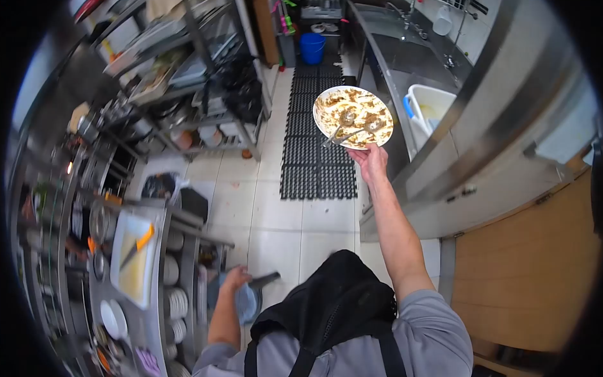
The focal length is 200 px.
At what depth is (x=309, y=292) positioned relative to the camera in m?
0.302

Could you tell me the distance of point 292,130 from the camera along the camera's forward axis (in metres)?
1.798

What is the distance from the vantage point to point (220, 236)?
147.0 centimetres

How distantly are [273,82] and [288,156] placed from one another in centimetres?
108.0

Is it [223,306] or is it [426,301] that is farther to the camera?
[223,306]

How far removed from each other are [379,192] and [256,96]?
3.085ft

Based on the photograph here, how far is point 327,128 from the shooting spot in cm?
57.7

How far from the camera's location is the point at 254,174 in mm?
1674

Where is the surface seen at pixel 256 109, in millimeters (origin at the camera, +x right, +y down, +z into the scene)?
(-278, -490, 1130)

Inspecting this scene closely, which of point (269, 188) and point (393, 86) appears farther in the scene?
point (269, 188)

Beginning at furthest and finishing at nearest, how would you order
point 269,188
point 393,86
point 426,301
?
point 269,188, point 393,86, point 426,301

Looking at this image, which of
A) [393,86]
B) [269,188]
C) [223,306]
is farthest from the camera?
[269,188]

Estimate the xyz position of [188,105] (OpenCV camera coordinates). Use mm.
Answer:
(-877, -638, 1240)

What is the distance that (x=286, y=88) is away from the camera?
79.71 inches

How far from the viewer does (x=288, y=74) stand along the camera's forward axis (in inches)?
84.05

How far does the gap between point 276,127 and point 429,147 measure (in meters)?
1.568

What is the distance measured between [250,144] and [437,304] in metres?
1.566

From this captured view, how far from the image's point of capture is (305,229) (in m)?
1.455

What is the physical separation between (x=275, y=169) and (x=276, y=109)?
0.726m

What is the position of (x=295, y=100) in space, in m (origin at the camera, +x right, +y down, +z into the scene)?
(-0.063, -0.920, 1.931)

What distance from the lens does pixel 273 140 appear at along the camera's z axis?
1780 millimetres

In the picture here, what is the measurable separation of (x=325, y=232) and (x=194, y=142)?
4.521 ft
